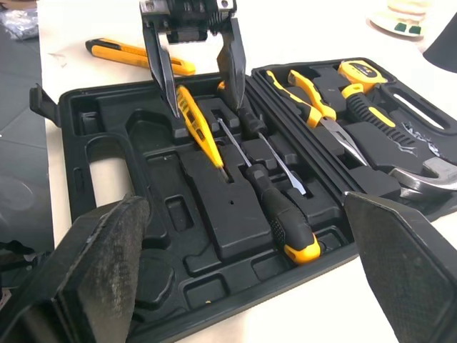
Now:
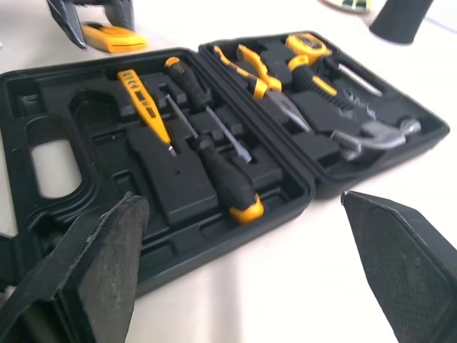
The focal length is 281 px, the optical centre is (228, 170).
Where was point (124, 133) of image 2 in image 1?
[176, 155]
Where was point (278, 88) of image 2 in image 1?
[333, 117]
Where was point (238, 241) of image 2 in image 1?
[294, 284]
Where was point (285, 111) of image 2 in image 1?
[340, 143]
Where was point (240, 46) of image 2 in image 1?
[292, 71]
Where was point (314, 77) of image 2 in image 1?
[370, 107]
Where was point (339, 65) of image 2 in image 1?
[396, 95]
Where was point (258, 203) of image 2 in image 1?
[315, 244]
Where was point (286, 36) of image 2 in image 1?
[339, 62]
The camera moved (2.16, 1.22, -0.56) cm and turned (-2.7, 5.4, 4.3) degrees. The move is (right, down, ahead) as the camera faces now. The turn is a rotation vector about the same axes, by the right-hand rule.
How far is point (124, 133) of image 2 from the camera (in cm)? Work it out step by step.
In image 1: (176, 155)
Lens distortion: small
With the camera's turn undone = (176, 155) rotated by (2.7, -5.4, -4.3) degrees = (146, 146)
Disparity in x = 146 - 124 = 22 px
Pixels from centre = 146 - 228 = -82 px
Depth = (focal length · move right - pixels from centre · move ahead) / disparity = (281 · 2.16 - (-82) · (-0.56)) / 22 = (606.96 - 45.92) / 22 = 561.04 / 22 = 25.5 cm
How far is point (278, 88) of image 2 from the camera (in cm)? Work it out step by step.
In image 1: (333, 117)
Lens distortion: small
With the camera's turn undone = (333, 117) rotated by (2.7, -5.4, -4.3) degrees = (300, 98)
Disparity in x = 300 - 278 = 22 px
Pixels from centre = 300 - 228 = 72 px
Depth = (focal length · move right - pixels from centre · move ahead) / disparity = (281 · 2.16 - 72 · (-0.56)) / 22 = (606.96 - (-40.32)) / 22 = 647.28 / 22 = 29.4 cm
